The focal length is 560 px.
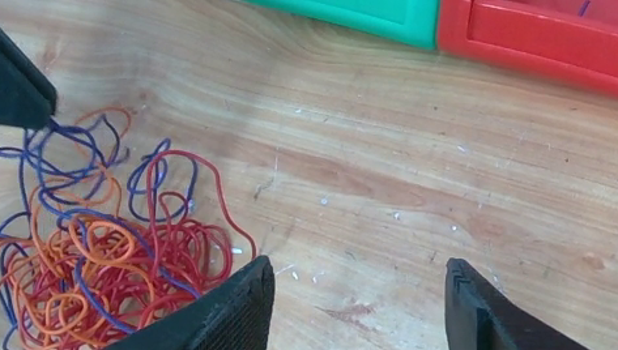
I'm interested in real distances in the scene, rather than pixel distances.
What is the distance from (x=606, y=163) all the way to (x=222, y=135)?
8.10 inches

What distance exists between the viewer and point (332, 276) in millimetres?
276

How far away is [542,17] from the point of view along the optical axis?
0.756 feet

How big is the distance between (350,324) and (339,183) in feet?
0.238

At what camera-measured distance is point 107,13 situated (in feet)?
1.331

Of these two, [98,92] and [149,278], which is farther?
[98,92]

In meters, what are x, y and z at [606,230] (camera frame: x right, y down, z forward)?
(0.132, 0.024, 0.233)

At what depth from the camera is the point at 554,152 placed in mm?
254

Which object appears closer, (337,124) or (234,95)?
(337,124)

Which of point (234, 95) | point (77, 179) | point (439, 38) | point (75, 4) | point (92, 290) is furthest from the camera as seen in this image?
point (75, 4)

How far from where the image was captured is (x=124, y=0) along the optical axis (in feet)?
1.325

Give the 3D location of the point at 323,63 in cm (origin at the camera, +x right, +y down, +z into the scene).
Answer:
(0.9, -6.3, 32.3)

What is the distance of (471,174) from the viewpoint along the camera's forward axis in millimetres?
267

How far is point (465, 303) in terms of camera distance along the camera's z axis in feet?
0.343

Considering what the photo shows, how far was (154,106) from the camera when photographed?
1.179 feet

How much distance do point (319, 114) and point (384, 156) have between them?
4.7 cm

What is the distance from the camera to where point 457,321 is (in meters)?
0.113

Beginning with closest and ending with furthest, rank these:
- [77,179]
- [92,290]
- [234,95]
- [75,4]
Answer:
[92,290]
[234,95]
[77,179]
[75,4]

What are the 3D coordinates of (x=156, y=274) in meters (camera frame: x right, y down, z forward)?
(-0.076, 0.051, 0.296)

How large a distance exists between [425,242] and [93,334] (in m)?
0.167

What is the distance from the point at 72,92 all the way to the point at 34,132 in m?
0.035

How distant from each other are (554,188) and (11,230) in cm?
31.9

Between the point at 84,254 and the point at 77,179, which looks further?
the point at 77,179
